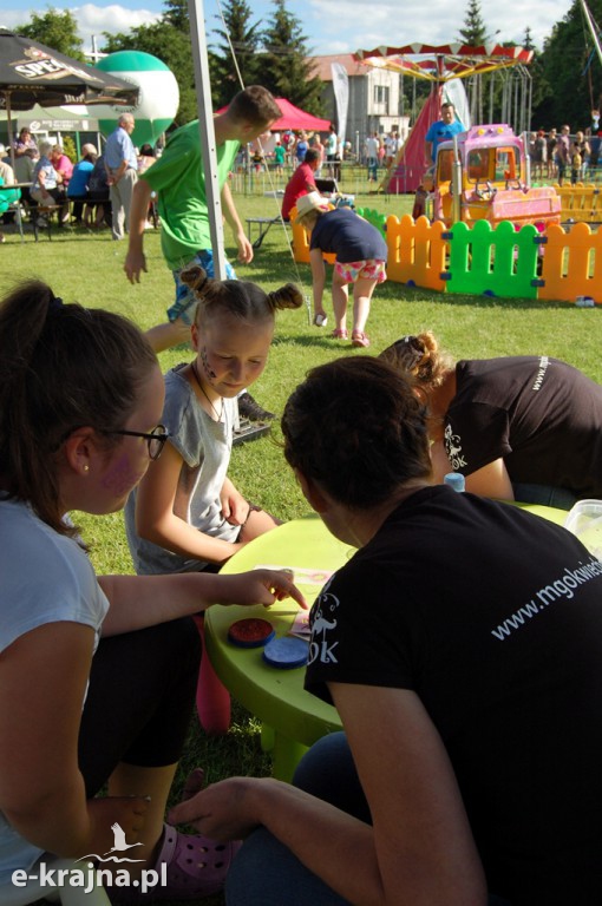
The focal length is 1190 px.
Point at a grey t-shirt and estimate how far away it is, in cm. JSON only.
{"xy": [191, 480], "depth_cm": 264.6}
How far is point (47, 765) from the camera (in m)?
1.708
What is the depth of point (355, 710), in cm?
156.3
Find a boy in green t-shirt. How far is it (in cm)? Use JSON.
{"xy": [192, 203], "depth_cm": 447.5}
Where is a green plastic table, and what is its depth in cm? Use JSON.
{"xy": [248, 664], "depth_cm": 205.4}
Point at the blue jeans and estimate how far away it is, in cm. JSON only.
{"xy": [277, 862], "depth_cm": 172.9}
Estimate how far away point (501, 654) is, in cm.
156.4
